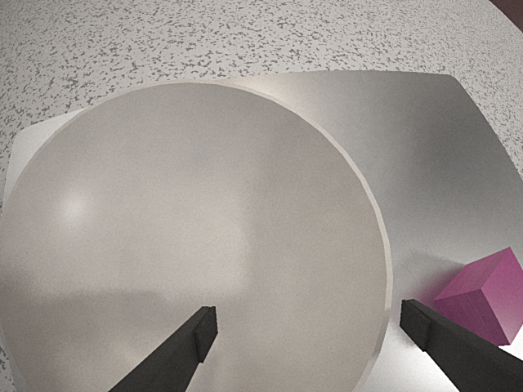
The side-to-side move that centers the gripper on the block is 4 in to the right.
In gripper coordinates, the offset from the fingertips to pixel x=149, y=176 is 4 in to the left, 3 in up and 2 in forward.
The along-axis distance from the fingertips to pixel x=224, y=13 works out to 6 in.
